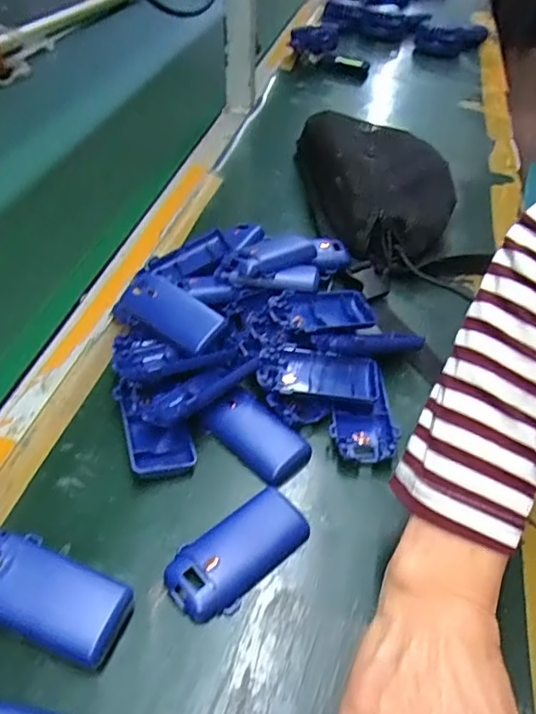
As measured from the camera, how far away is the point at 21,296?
1.033m

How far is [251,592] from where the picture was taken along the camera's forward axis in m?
0.337

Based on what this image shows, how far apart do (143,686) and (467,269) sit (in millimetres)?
473

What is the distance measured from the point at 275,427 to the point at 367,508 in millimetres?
88

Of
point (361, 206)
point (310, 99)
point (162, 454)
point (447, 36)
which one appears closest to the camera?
point (162, 454)

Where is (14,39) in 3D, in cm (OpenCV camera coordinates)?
(-47.4, -59.5, 102.5)

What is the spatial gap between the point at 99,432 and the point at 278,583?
0.561 feet

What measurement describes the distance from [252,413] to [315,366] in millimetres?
67

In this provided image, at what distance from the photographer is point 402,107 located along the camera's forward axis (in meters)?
0.954

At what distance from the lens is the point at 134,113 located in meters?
0.938

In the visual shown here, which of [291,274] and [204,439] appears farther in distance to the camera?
[291,274]

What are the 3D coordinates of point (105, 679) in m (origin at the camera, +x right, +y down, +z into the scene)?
(-0.089, 0.177, 0.300)

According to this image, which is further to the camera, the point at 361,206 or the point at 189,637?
the point at 361,206

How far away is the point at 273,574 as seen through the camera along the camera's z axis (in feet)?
1.129

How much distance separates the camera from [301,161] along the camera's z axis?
2.366 feet

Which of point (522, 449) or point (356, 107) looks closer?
point (522, 449)

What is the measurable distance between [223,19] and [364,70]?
0.368 meters

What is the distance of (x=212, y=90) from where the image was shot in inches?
34.65

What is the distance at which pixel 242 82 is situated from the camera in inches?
33.71

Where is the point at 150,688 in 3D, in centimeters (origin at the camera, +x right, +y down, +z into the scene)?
(-6.4, 17.9, 29.7)

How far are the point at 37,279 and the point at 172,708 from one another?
89.5 cm

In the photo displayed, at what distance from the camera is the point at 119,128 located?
0.958 metres

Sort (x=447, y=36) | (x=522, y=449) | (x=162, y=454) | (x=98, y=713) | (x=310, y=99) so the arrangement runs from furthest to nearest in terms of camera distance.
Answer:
(x=447, y=36) → (x=310, y=99) → (x=162, y=454) → (x=98, y=713) → (x=522, y=449)
